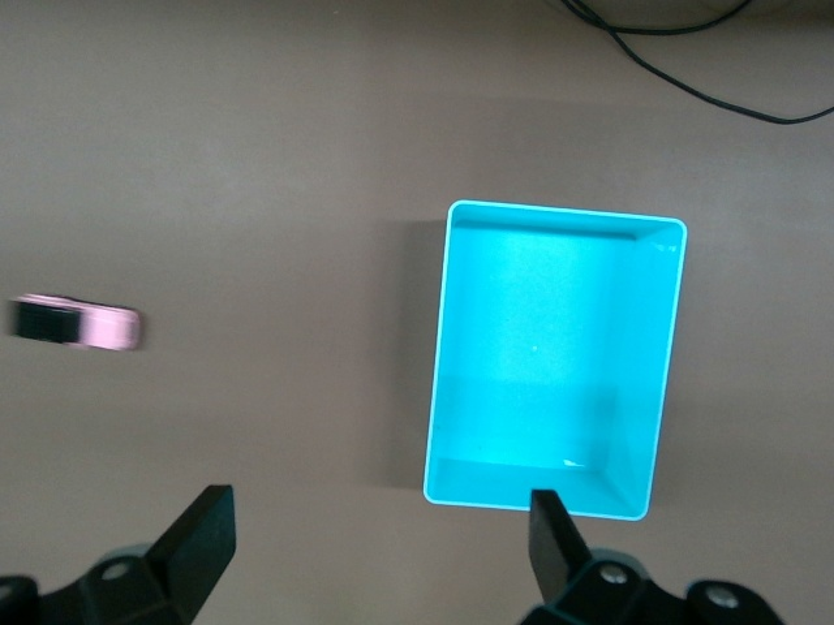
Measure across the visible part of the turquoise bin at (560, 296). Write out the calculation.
Physical span ≈ 25.8 cm
Edges: (437, 350), (667, 371)
Apparent span = √((667 - 437)² + (371 - 350)²) = 231 px
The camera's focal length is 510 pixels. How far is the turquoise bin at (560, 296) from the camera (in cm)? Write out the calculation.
Depth = focal length × physical span / apparent span = 510 × 25.8 / 231 = 57.0 cm
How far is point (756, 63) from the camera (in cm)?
58.5
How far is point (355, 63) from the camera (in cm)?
59.5
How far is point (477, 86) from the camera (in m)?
0.594
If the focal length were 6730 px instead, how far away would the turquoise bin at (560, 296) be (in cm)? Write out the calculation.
Depth = focal length × physical span / apparent span = 6730 × 25.8 / 231 = 751.7 cm
